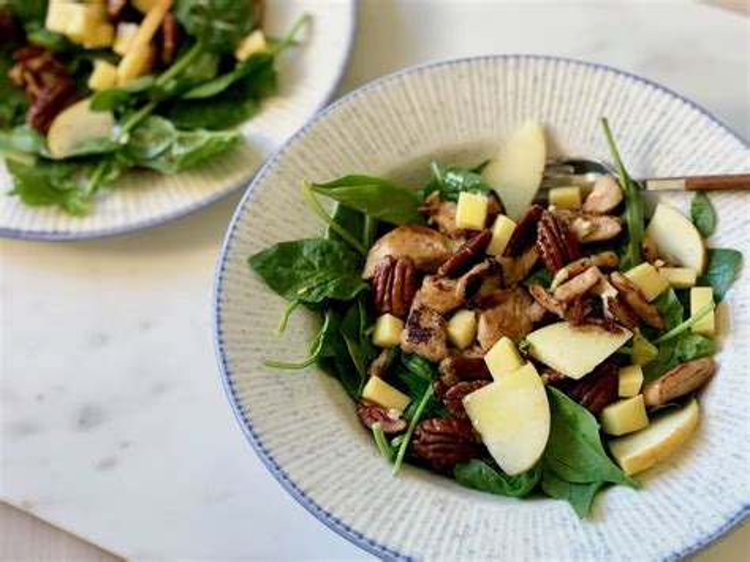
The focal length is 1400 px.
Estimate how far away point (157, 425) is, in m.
0.643
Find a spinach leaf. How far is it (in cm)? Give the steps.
Location: (630, 206)
Opposite edges: (605, 117), (636, 265)
Size in pixels = √((636 − 605)² + (265 − 117)²) = 151 px
True size ≈ 6.7 cm
Depth = focal length × true size / size in pixels = 1400 × 6.7 / 151 = 62.1 cm
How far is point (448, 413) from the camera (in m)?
0.587
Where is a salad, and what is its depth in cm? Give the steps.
Location: (511, 318)
Opposite edges: (250, 266), (715, 366)
Size in pixels = √((715 − 250)² + (366 − 266)²) = 476 px
True size ≈ 20.3 cm
Depth = focal length × true size / size in pixels = 1400 × 20.3 / 476 = 59.7 cm
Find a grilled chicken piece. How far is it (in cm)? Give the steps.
Location: (412, 247)
Opposite edges: (367, 254), (456, 243)
Size in pixels = √((456 − 367)² + (254 − 243)²) = 90 px
True size ≈ 3.9 cm
Depth = focal length × true size / size in pixels = 1400 × 3.9 / 90 = 60.7 cm
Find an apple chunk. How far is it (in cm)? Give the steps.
Location: (511, 418)
Opposite edges: (508, 374), (516, 474)
Size in pixels = √((516 − 508)² + (474 − 374)²) = 100 px
True size ≈ 4.1 cm
Depth = focal length × true size / size in pixels = 1400 × 4.1 / 100 = 57.4 cm
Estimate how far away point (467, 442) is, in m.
0.574
